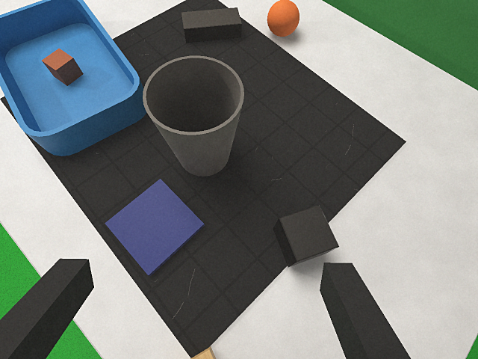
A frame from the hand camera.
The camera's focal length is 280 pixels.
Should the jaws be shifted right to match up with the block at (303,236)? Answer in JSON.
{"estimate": true}

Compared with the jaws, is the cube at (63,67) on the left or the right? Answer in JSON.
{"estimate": "left"}

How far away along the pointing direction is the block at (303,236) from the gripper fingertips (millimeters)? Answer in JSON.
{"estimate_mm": 141}

